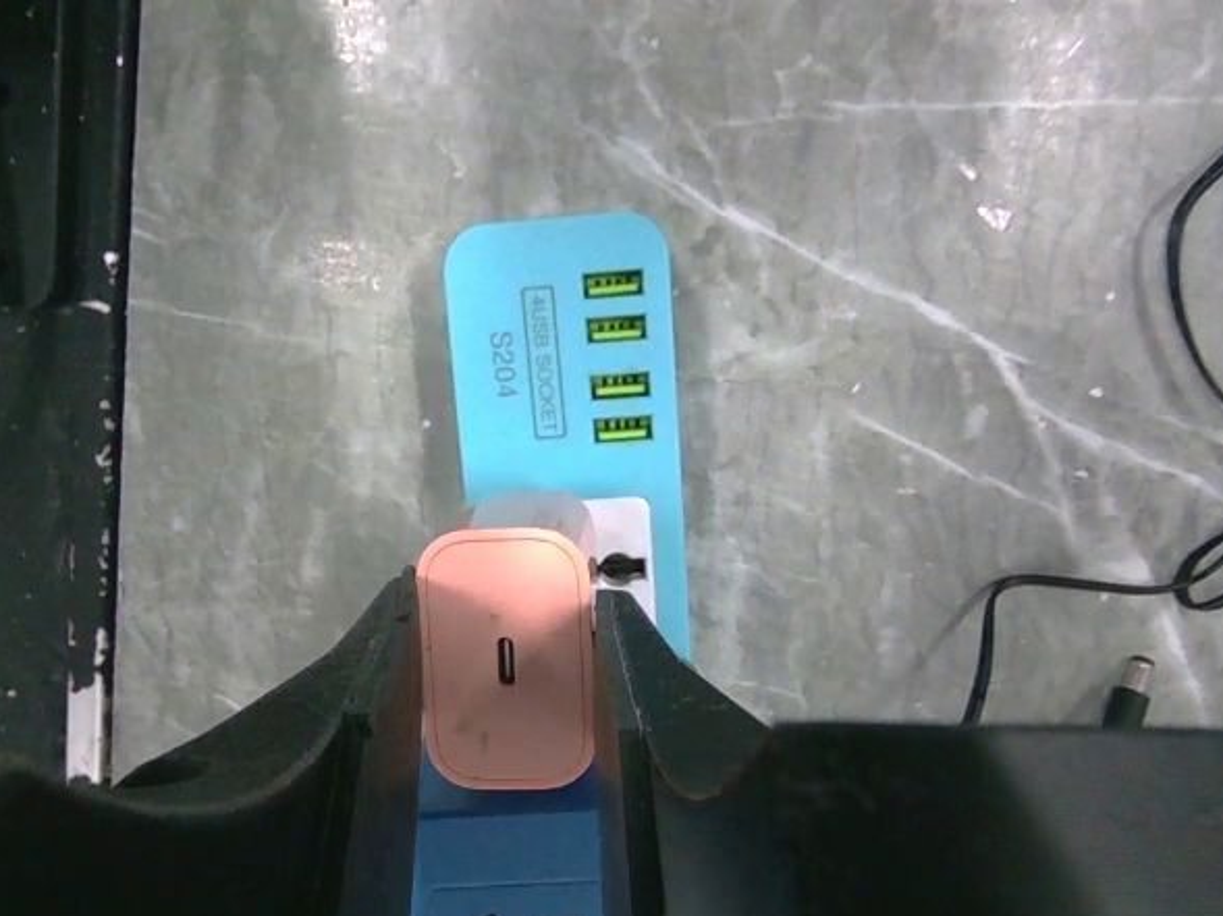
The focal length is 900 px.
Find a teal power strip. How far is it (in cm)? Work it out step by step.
Pixel: (555, 281)
Edge pixels: (462, 448), (677, 434)
Size in the image = √((677 - 462)² + (448 - 434)²) = 215 px
Physical size ≈ 4.8 cm
Distance from the camera = focal length · physical size / size in the image = 900 · 4.8 / 215 = 20.1 cm
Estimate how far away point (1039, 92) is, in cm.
20.6
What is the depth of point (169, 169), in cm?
22.4
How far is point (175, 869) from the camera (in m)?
0.047
